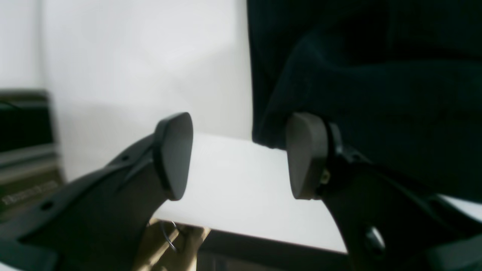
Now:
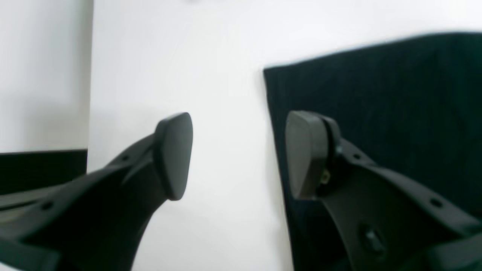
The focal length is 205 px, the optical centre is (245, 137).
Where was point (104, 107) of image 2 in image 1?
[74, 26]
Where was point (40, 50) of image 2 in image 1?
out of view
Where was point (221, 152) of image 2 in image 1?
[224, 65]
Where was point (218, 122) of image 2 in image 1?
[218, 26]
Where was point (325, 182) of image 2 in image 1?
on the gripper
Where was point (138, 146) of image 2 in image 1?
on the gripper
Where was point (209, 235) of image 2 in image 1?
[214, 167]
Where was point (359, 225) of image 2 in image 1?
on the gripper
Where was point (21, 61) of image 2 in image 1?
out of view
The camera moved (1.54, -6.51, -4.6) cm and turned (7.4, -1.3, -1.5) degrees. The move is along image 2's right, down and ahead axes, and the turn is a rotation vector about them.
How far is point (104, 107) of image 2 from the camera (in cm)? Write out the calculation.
Same point in image 1: (74, 26)
Lens distortion: small
Corrected for the turn = (74, 26) rotated by (-7.4, 1.3, 1.5) degrees = (94, 56)
Shift in y = 56 - 107 = -51 px
Pixels from centre = 56 - 137 = -81 px
Depth = (focal length × move down - pixels from centre × move ahead) / shift = (205 × (-6.51) - (-81) × (-4.6)) / (-51) = (-1334.55 - 372.6) / (-51) = -1707.15 / (-51) = 33.5 cm
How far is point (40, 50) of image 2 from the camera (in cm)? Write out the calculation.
Same point in image 1: out of view, so can't triangulate
Depth ≈ 35.7 cm
